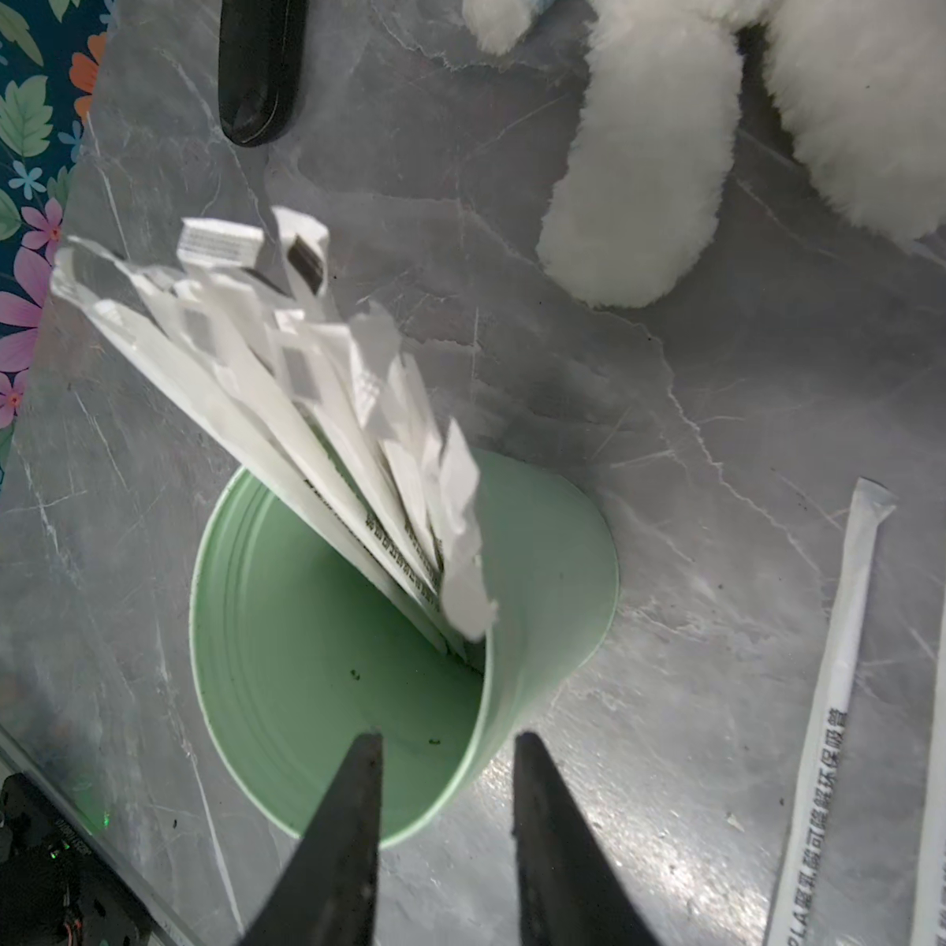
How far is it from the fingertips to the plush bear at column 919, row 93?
24.2 cm
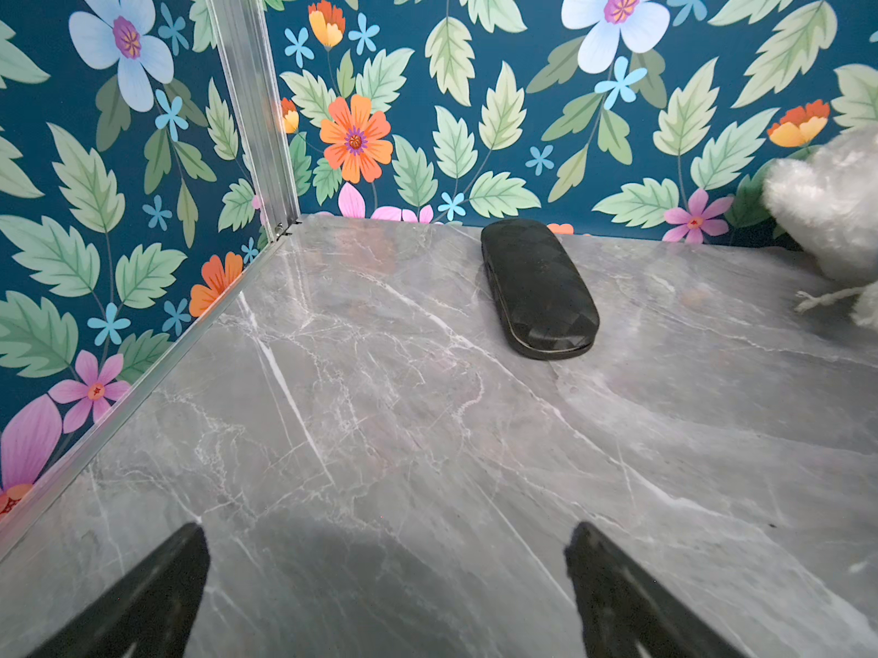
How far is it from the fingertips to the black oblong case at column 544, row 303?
21.3 cm
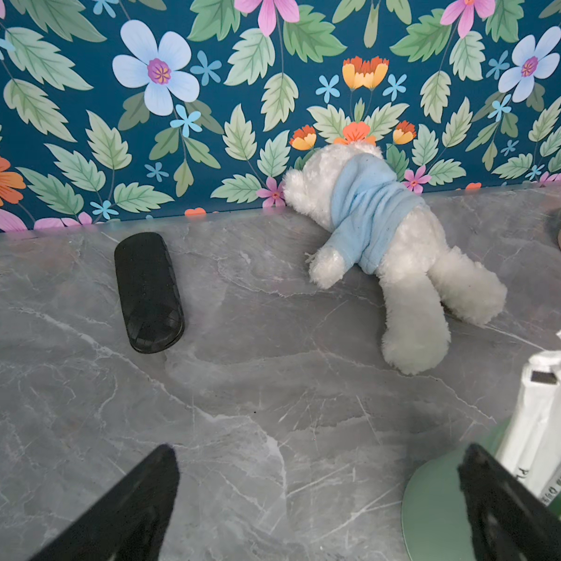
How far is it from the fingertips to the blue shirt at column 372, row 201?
31.2 cm
